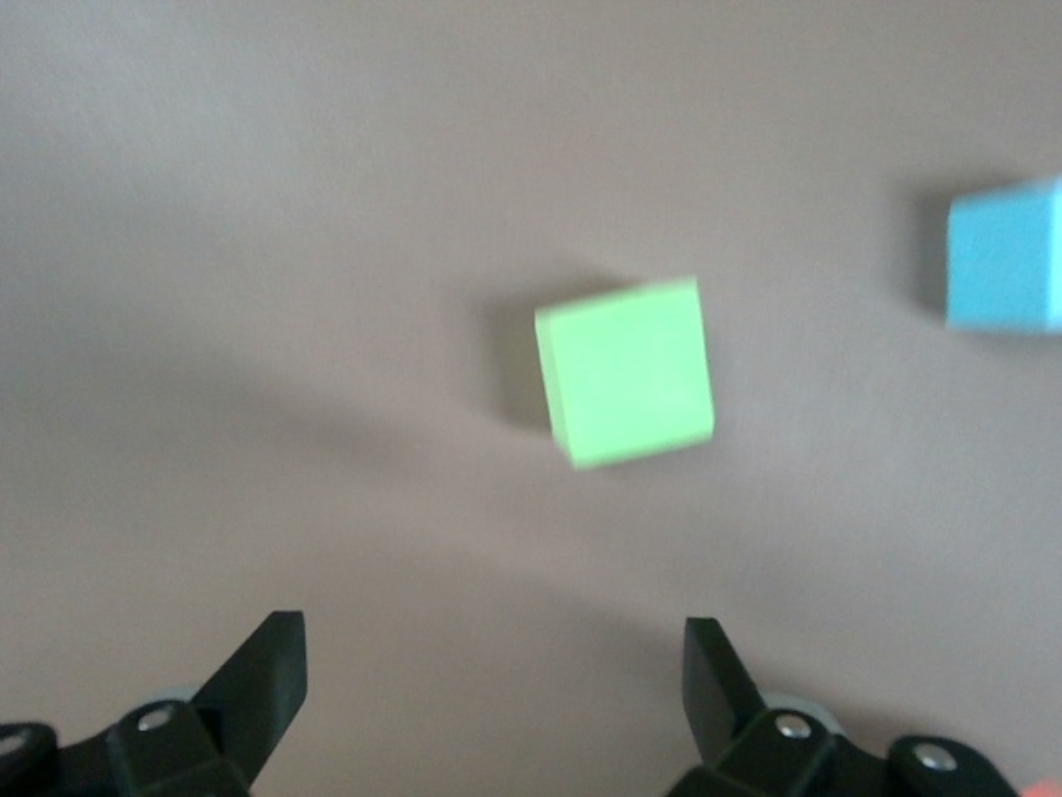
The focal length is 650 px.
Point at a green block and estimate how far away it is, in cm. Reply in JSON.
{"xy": [626, 371], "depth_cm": 24.7}
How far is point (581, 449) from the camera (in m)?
0.250
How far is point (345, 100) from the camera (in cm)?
27.8
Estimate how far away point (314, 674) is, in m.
0.315
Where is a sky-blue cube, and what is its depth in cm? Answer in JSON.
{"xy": [1004, 253], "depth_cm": 28.4}
